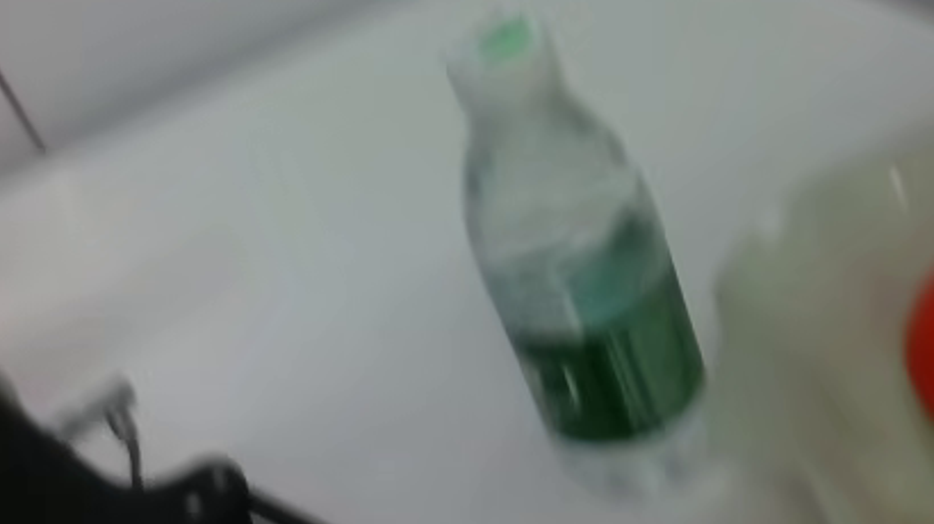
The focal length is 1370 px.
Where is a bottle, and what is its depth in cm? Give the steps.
Position in the image: (568, 238)
Edge pixels: (487, 290), (658, 221)
Apparent span = sqrt((658 - 487)**2 + (290 - 221)**2) = 184 px
True span ~ 5.8 cm
Distance = focal length * true span / apparent span = 1370 * 5.8 / 184 = 43.2 cm
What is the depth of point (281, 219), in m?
0.702
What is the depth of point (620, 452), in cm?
46.4
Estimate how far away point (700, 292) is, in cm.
56.0
